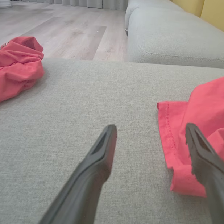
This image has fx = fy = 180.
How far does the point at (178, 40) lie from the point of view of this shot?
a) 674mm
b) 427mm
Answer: a) 674mm
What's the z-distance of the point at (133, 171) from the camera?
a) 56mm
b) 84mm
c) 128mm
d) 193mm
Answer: d) 193mm
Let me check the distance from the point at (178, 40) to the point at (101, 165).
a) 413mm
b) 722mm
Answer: b) 722mm
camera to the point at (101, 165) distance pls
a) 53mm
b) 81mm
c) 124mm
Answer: b) 81mm
